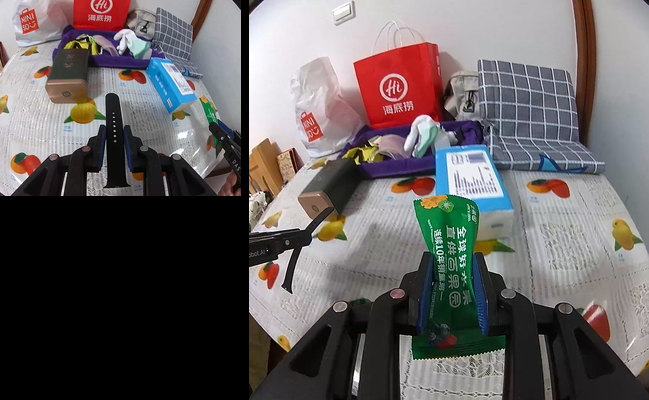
the tabletop at [28, 119] camera depth (inches): 6.3
sensor-to-black strap at [113, 119] distance (inches): 5.1
the tabletop at [28, 119] → the black strap at [113, 119] length (inches): 7.3
estimated 3D distance, the spot at pixel [76, 27] to the spot at pixel [75, 156] (inches): 19.3
range to the spot at pixel [89, 126] (inches): 7.7
